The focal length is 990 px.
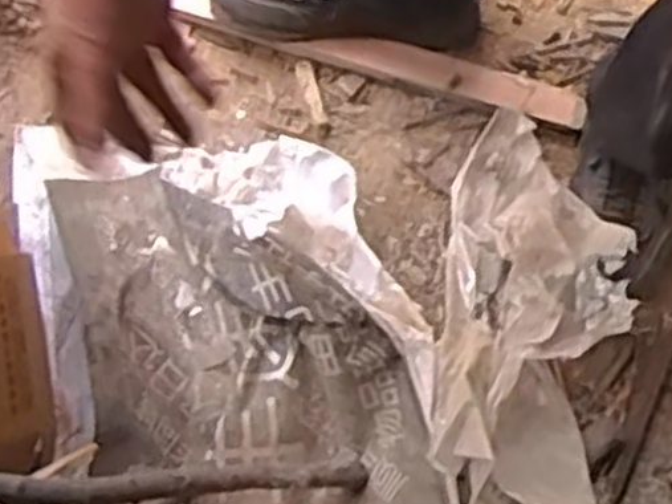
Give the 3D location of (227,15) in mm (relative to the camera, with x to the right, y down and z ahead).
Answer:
(-111, -240, 1009)

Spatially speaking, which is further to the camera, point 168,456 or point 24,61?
point 24,61

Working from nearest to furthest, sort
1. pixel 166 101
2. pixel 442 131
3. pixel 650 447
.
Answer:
pixel 166 101 < pixel 650 447 < pixel 442 131

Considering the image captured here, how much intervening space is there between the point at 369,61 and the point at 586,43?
0.240m

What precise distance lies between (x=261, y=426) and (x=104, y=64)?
45.7 centimetres

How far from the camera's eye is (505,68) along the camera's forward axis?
1.093 metres

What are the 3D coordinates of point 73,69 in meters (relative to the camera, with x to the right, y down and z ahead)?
(-0.143, -0.099, 0.532)

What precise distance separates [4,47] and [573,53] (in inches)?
24.13

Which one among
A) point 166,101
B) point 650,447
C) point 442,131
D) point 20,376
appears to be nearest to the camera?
point 166,101

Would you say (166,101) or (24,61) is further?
(24,61)

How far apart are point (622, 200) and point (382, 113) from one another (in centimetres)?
26.1

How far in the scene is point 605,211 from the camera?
0.966m

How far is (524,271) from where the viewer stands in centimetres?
82.2

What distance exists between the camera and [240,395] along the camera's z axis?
0.891 metres

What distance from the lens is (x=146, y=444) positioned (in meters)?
0.879

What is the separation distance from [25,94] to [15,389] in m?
0.351

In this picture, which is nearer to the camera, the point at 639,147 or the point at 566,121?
the point at 639,147

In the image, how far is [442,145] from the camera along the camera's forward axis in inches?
41.55

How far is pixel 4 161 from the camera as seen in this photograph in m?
0.999

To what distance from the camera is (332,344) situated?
34.72 inches

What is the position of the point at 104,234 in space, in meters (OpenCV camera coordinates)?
(-0.220, -0.017, 0.922)

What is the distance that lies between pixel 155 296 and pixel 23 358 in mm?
140

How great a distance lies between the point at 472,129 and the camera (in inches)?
41.85
